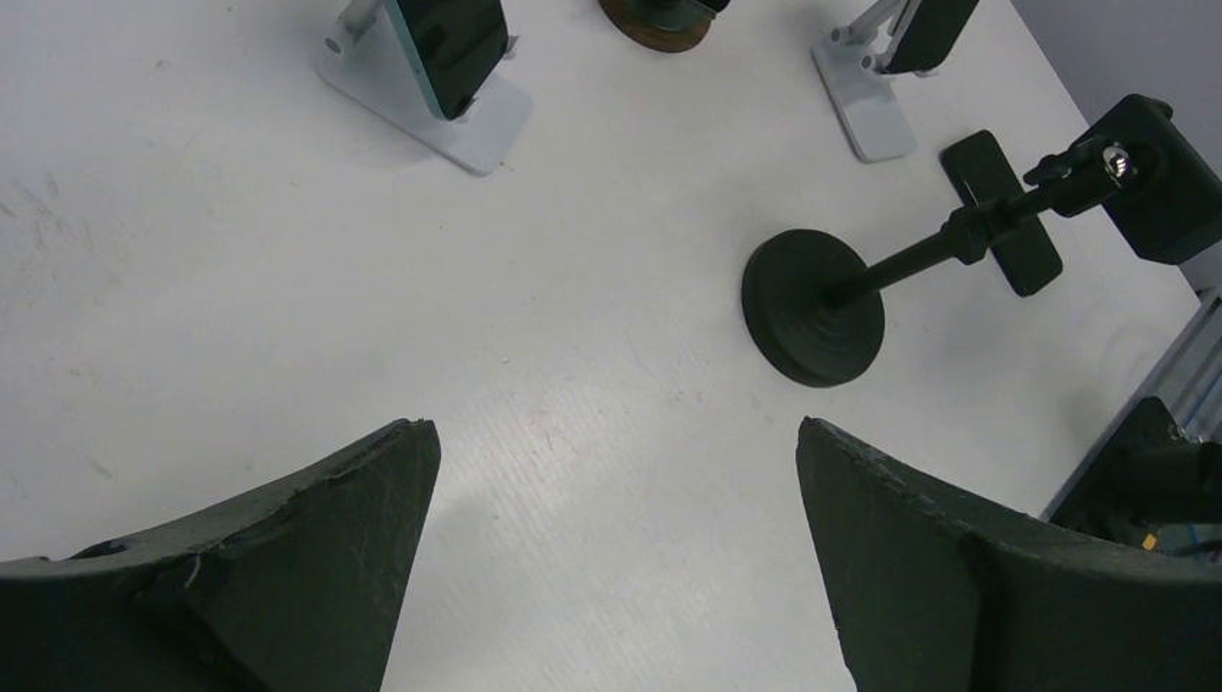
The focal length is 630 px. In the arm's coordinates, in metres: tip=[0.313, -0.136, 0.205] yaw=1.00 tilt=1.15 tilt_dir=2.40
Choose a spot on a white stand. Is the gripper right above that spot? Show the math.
White stand: pixel (362, 61)
Where the gripper would land: (481, 471)
Offset right in the picture ≈ -0.080 m
Offset up in the picture ≈ 0.224 m
Picture right, in the arm's axes = (cos(yaw), sin(yaw)) = (cos(1.00), sin(1.00)) = (0.540, 0.841)
Picture up, in the arm's axes = (-sin(yaw), cos(yaw)) = (-0.841, 0.540)
Move = offset right · picture right + offset up · picture up = -0.080 · (0.540, 0.841) + 0.224 · (-0.841, 0.540) = (-0.232, 0.054) m
Target = tip + move = (0.313, -0.136) + (-0.232, 0.054) = (0.081, -0.082) m
Length of the move = √((-0.232)² + 0.054²) = 0.238 m
Lined up (within 0.02 m)? 0.238 ≥ 0.02, so no
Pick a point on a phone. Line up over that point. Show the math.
Phone: pixel (451, 32)
Where the gripper would land: (481, 471)
Offset right in the picture ≈ -0.037 m
Offset up in the picture ≈ 0.198 m
Picture right, in the arm's axes = (cos(yaw), sin(yaw)) = (cos(1.00), sin(1.00)) = (0.540, 0.841)
Picture up, in the arm's axes = (-sin(yaw), cos(yaw)) = (-0.841, 0.540)
Move = offset right · picture right + offset up · picture up = -0.037 · (0.540, 0.841) + 0.198 · (-0.841, 0.540) = (-0.186, 0.076) m
Target = tip + move = (0.313, -0.136) + (-0.186, 0.076) = (0.127, -0.060) m
Length of the move = √((-0.186)² + 0.076²) = 0.201 m
Lined up before moving (within 0.02 m)? 0.201 ≥ 0.02, so no
